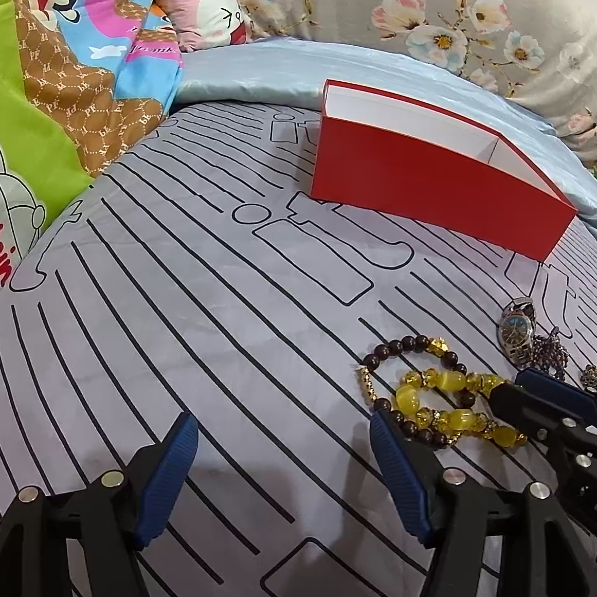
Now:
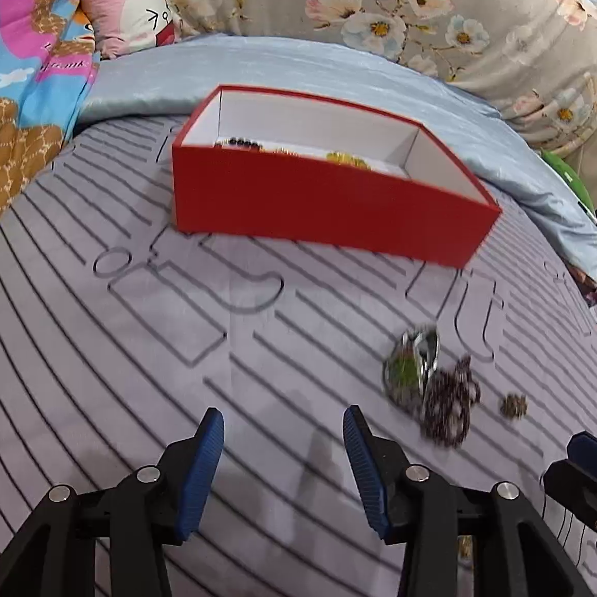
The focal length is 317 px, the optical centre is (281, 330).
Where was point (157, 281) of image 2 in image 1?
[302, 233]
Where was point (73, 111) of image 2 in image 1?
[171, 90]
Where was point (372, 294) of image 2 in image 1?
[480, 269]
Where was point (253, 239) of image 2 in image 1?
[379, 213]
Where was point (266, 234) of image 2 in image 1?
[391, 210]
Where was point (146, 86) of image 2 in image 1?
[242, 75]
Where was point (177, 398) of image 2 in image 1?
[336, 332]
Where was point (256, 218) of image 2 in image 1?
[386, 193]
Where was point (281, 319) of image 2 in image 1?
[416, 279]
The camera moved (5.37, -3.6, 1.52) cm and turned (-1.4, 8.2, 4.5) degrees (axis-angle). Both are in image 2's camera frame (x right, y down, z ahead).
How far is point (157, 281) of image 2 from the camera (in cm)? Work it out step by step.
Same point in image 1: (302, 233)
Lens distortion: too large to triangulate
Depth by eye ≈ 17.6 cm
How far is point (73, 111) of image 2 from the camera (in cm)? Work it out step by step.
Same point in image 1: (171, 90)
Lens distortion: too large to triangulate
Depth by eye ≈ 27.3 cm
